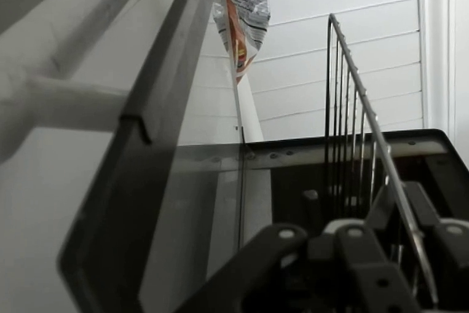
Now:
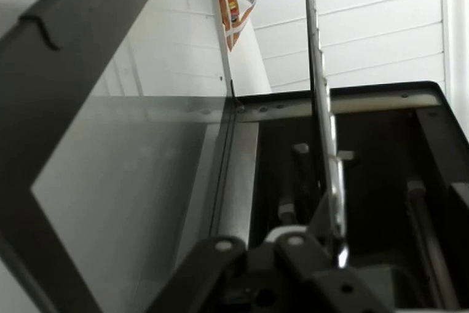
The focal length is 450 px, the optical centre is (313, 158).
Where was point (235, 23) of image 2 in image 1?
[239, 68]
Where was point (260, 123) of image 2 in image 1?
[272, 170]
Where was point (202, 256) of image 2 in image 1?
on the gripper
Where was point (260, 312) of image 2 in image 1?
on the gripper
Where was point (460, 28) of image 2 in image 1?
[437, 68]
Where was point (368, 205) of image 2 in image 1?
hidden
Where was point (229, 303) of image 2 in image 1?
on the gripper
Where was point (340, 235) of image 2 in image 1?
on the gripper
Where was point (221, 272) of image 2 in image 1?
on the gripper
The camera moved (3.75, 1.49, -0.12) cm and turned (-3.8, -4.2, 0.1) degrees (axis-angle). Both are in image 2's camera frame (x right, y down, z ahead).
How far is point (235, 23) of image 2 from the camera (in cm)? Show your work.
Match in image 1: (239, 68)
Lens distortion: small
Without the rotation = (239, 68) rotated by (3.8, 4.2, -0.1) degrees = (271, 38)
Disparity in x = 271 - 235 = 36 px
Pixels from centre = 271 - 313 = -42 px
Depth = (focal length * move right - pixels from centre * move ahead) / disparity = (450 * 3.75 - (-42) * (-0.12)) / 36 = (1687.5 - 5.04) / 36 = 1682.46 / 36 = 46.7 cm
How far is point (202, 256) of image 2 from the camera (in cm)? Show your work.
Match in image 1: it moves with the camera, so can't triangulate
Depth by eye ≈ 11.4 cm
